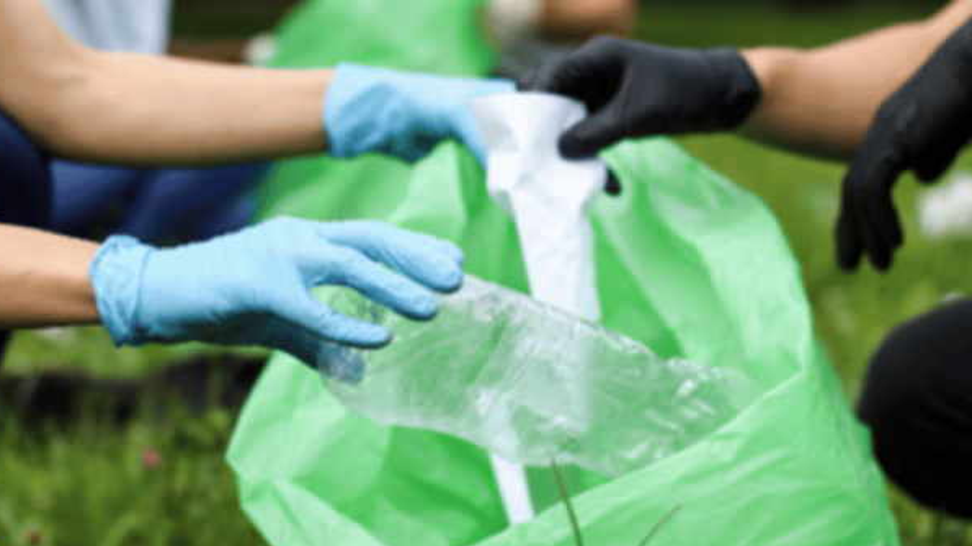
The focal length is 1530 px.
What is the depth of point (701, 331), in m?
0.918
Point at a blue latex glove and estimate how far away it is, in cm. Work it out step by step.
Location: (271, 285)
Edges: (97, 298), (463, 272)
Span in the image = √((463 - 97)² + (298 - 272)²) = 367 px
True span ≈ 17.0 cm
Depth = focal length · true span / span in the image = 1530 · 17.0 / 367 = 70.9 cm
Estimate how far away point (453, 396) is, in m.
0.806
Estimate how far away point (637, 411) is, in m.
0.831
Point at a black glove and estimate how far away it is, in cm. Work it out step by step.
Location: (647, 90)
Edges: (523, 89), (758, 87)
Span in the image = √((758 - 523)² + (89 - 87)²) = 235 px
True span ≈ 13.8 cm
Depth = focal length · true span / span in the image = 1530 · 13.8 / 235 = 89.8 cm
